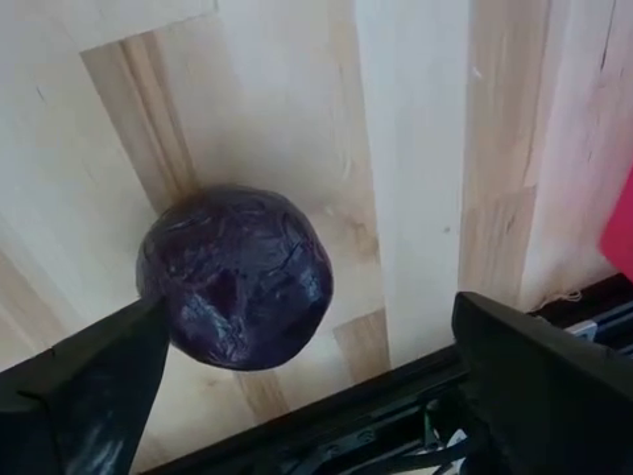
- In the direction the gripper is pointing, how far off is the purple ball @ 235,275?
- Something like 1.9 centimeters.
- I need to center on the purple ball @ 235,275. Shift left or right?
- Left, that's it.
